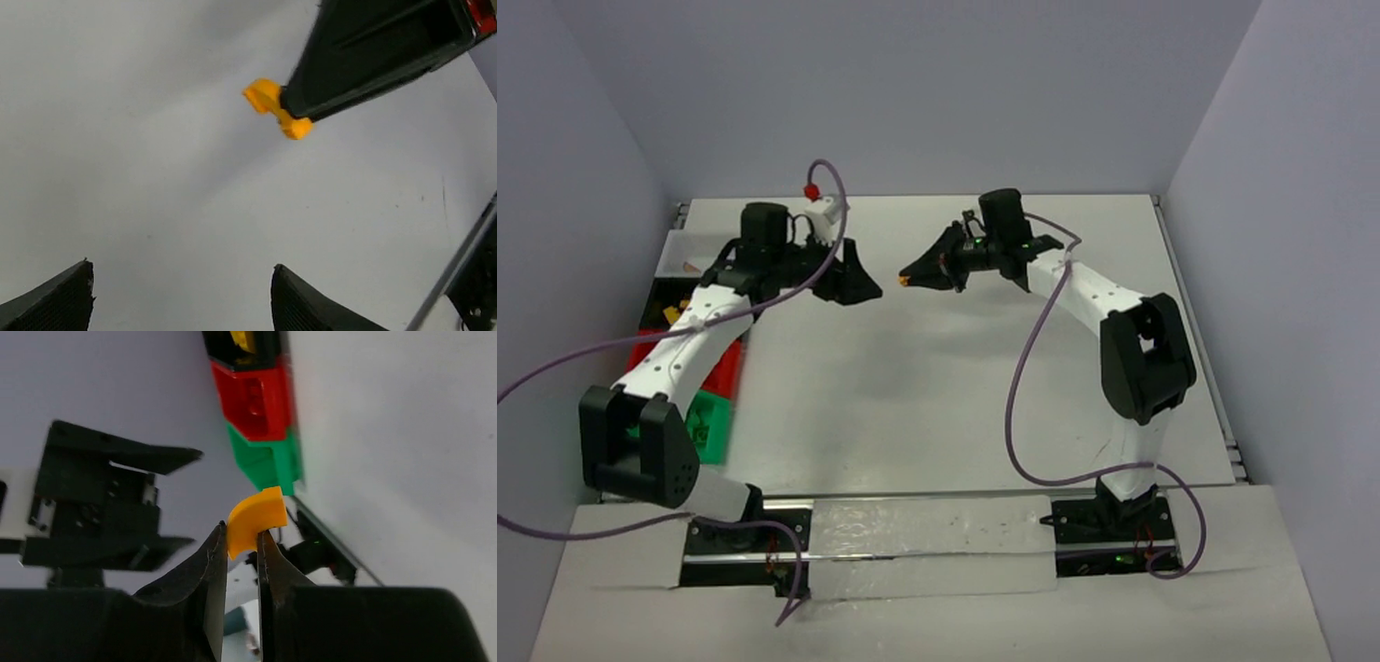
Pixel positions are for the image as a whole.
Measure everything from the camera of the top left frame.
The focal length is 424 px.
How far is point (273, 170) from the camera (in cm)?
44.4
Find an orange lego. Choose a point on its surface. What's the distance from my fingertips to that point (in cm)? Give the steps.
Where the fingertips would meet: pixel (180, 270), depth ≈ 14.9 cm
Orange lego: pixel (275, 107), depth ≈ 20.2 cm
Forward = object depth − fingertip depth = 20.2 − 14.9 = 5.3 cm
Right of the fingertips ≈ 4.4 cm
Down from the fingertips ≈ -7.2 cm
Distance = √(forward² + right² + down²) = √(5.3² + 4.4² + (-7.2)²) = 10.0 cm
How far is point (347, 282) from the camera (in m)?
0.466
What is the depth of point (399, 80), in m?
0.208
